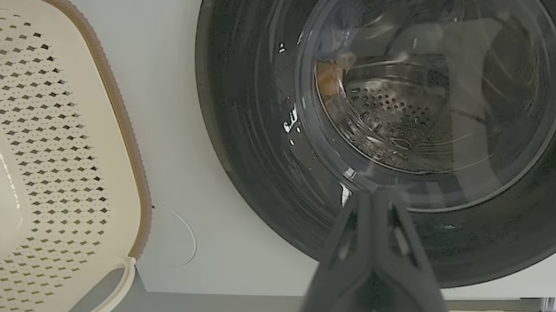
Note to self: check how much farther point (137,272) is from the camera than point (258,158).
A: 0.140 meters B: 0.243 meters C: 0.422 meters D: 0.734 meters
Answer:
B
Is point (365,60) less than 0.8 meters out from the lens?
A: Yes B: No
Answer:
A
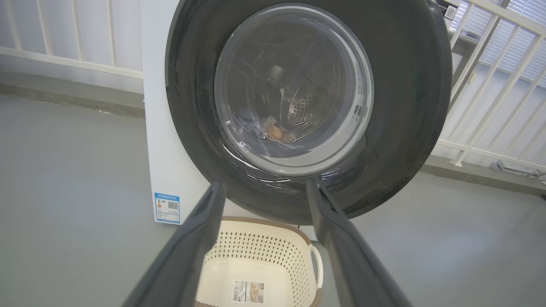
Note to self: check how much farther point (470,134) is from the camera than point (451,242).
A: 0.239 meters B: 0.865 meters C: 0.454 meters
Answer:
C
Is point (435,230) less than 0.5 meters out from the lens?
A: No B: Yes
Answer:
A
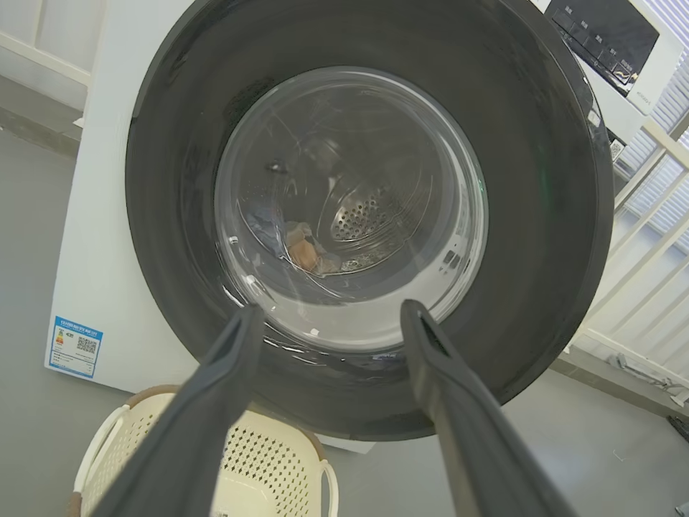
Note to self: check how much farther point (608,436) is from the camera than point (608,199).
A: 0.240 meters B: 0.119 meters C: 0.482 meters D: 0.970 meters
Answer:
D
Is point (61,20) less than 0.34 meters out from the lens?
A: No B: Yes
Answer:
A
